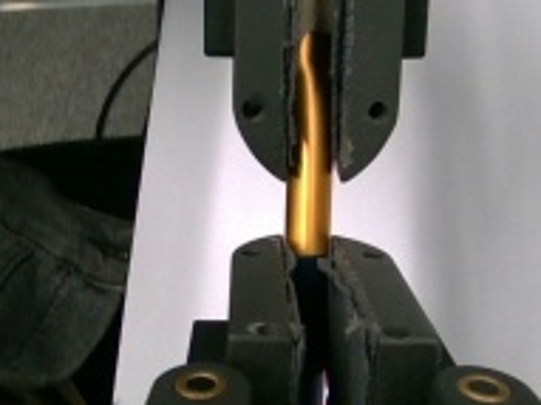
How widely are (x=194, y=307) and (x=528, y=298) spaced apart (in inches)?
4.58

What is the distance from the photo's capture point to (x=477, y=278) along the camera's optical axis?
0.716 ft

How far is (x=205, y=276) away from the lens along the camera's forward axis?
22.7cm

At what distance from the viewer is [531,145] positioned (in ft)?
0.80

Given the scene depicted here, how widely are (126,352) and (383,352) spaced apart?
161 mm

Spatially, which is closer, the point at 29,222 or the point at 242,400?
the point at 242,400

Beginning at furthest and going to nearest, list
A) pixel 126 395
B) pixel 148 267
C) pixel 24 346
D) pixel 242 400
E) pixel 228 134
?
1. pixel 24 346
2. pixel 228 134
3. pixel 148 267
4. pixel 126 395
5. pixel 242 400

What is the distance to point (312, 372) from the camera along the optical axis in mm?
87

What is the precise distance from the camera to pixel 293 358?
0.07 m

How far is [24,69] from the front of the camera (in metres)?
1.04

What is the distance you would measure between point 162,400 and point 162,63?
23.2 centimetres

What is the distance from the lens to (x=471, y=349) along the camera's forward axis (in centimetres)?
20.6

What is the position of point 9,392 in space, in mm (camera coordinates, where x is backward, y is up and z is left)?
(-297, -95, 131)

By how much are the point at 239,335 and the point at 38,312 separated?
0.27m

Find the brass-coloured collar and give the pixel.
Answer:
[310, 168]

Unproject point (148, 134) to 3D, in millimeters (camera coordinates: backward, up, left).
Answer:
(-260, 28, 52)

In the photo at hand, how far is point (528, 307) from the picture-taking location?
211 millimetres

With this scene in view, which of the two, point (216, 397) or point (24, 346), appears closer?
point (216, 397)
